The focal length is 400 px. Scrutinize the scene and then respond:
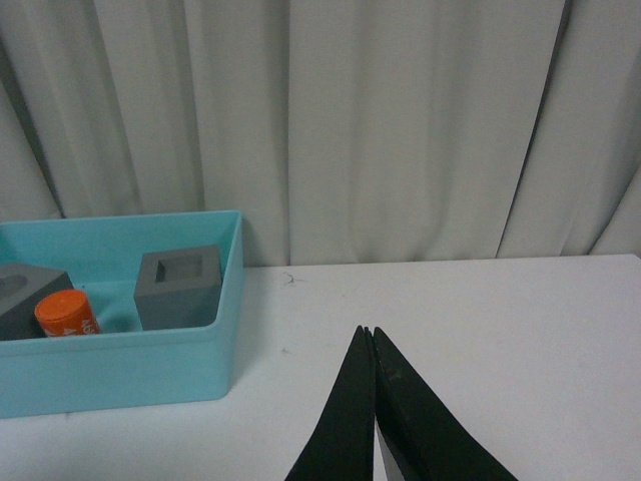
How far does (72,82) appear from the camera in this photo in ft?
1.446

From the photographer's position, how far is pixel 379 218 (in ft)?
1.876

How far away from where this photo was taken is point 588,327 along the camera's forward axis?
48.8 centimetres

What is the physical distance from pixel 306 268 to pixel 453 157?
25.6 cm

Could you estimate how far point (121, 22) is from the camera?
40.9 centimetres

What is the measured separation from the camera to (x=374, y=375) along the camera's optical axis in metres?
0.079

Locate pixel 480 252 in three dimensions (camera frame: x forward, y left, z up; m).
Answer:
(0.607, -0.242, -0.010)

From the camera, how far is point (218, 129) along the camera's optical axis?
1.564ft

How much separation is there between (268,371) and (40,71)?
420 millimetres

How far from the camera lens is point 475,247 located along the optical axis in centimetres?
60.1

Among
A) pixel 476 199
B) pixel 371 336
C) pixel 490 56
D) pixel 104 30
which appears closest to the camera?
pixel 371 336

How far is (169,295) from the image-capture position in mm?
414

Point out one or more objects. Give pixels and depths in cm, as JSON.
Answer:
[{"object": "box", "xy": [121, 366], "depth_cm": 35.2}]

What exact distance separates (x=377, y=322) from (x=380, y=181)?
0.609 feet

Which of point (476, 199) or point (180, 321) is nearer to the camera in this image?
point (180, 321)

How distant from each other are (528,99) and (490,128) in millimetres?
50

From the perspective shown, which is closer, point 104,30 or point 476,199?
point 104,30

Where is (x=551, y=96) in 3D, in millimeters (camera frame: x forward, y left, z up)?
(467, -272, 176)
